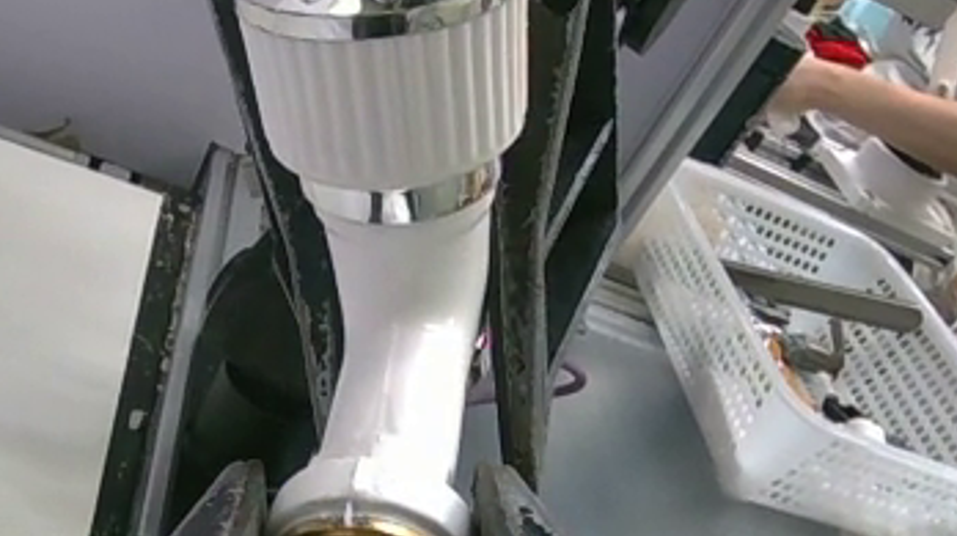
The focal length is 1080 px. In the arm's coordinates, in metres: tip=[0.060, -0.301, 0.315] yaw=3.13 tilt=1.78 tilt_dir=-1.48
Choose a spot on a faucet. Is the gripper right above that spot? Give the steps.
Faucet: at (391, 322)
Going straight down, the gripper lands at: (378, 484)
Offset right in the image ≈ -0.003 m
Offset up in the image ≈ 0.022 m
Image right, in the arm's axes = (cos(yaw), sin(yaw)) = (cos(3.13), sin(3.13)) = (-1.000, 0.012)
Image up, in the arm's axes = (-sin(yaw), cos(yaw)) = (-0.012, -1.000)
Move = offset right × image right + offset up × image up = -0.003 × (-1.000, 0.012) + 0.022 × (-0.012, -1.000) = (0.003, -0.022) m
Target = tip + move = (0.060, -0.301) + (0.003, -0.022) = (0.063, -0.323) m
Length of the move = √(0.003² + (-0.022)²) = 0.022 m
Lined up (within 0.02 m)? 0.022 ≥ 0.02, so no
